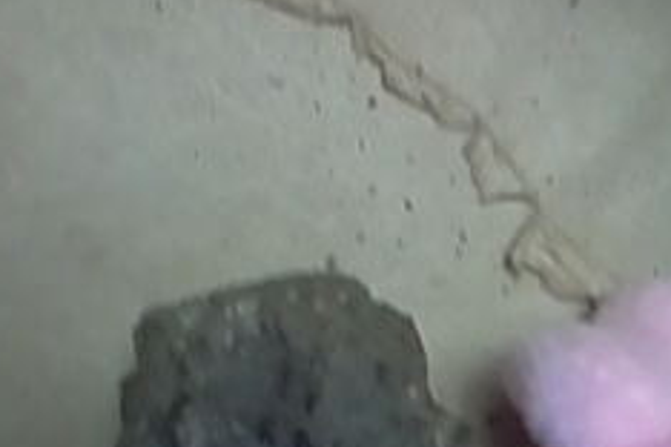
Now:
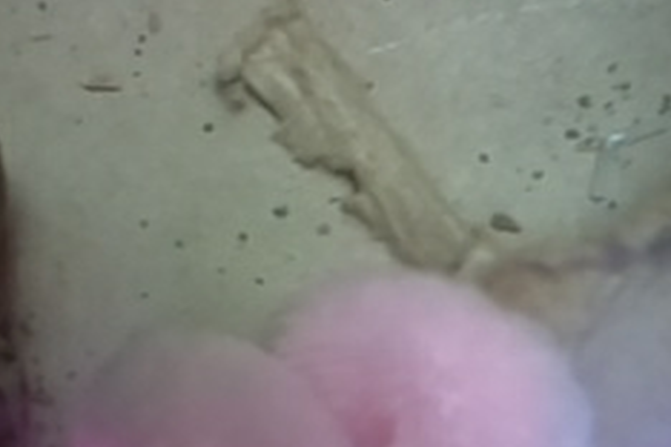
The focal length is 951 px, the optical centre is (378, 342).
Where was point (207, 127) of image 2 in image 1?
[505, 291]
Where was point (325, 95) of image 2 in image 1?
[563, 260]
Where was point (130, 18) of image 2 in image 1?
[448, 240]
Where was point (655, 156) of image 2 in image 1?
out of view
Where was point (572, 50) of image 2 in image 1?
out of view
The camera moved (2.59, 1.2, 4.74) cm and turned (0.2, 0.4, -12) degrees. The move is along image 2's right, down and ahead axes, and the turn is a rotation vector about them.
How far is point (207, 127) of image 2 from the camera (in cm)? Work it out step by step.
Same point in image 1: (505, 291)
Lens distortion: small
Corrected for the turn = (505, 291) rotated by (-0.2, -0.4, 12) degrees = (506, 321)
Disparity in x = 506 - 207 = 299 px
Pixels from centre = 506 - 378 = 128 px
Depth = (focal length · move right - pixels from centre · move ahead) / disparity = (951 · 2.59 - 128 · 4.74) / 299 = (2463.09 - 606.72) / 299 = 1856.37 / 299 = 6.2 cm
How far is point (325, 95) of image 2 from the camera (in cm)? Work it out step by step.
Same point in image 1: (563, 260)
Lens distortion: small
Corrected for the turn = (563, 260) rotated by (-0.2, -0.4, 12) degrees = (569, 303)
Disparity in x = 569 - 325 = 244 px
Pixels from centre = 569 - 378 = 191 px
Depth = (focal length · move right - pixels from centre · move ahead) / disparity = (951 · 2.59 - 191 · 4.74) / 244 = (2463.09 - 905.34) / 244 = 1557.75 / 244 = 6.4 cm
